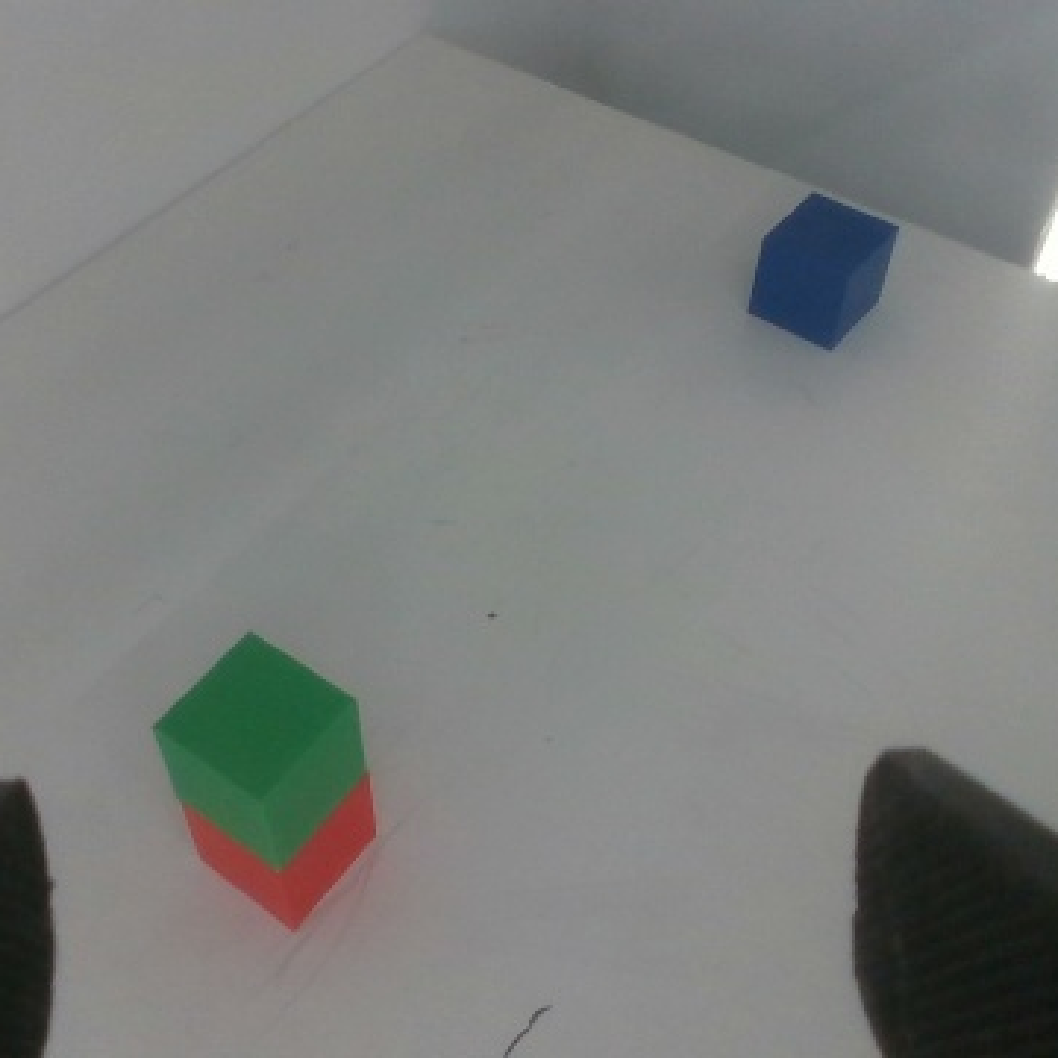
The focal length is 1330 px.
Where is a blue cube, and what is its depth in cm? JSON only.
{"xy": [827, 245], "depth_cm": 68.5}
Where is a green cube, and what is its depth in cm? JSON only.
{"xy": [260, 733], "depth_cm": 43.6}
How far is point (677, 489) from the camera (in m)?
0.657
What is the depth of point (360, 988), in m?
0.505
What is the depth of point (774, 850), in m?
0.524
